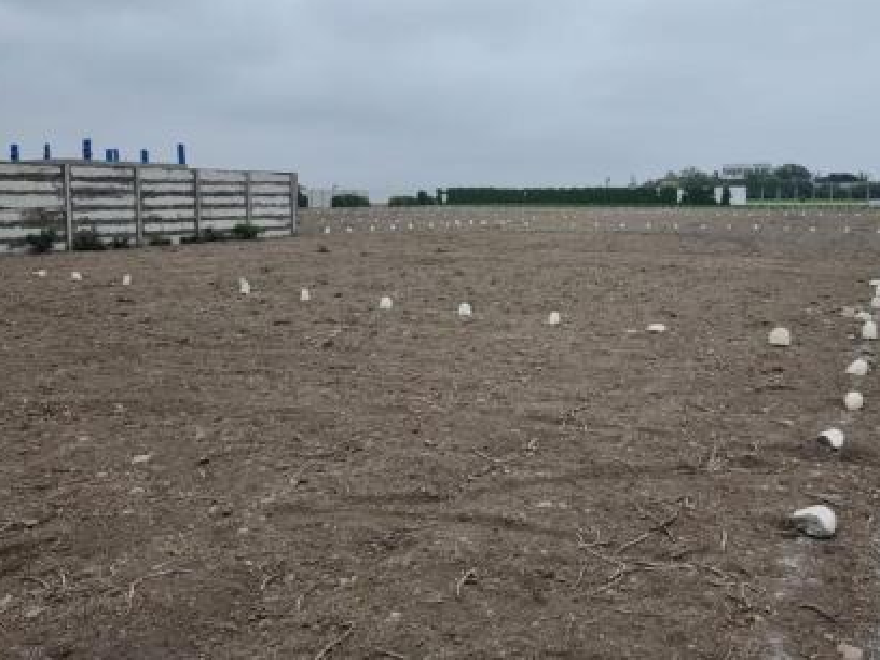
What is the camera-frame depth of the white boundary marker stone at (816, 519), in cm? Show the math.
Edge pixels: (790, 520), (837, 520)
Real size across the line of sight ≈ 19.7 cm
Apparent size = 837 - 790 = 47 px
Focal length ≈ 810 px
Depth = focal length × real size / apparent size = 810 × 19.7 / 47 = 339.5 cm
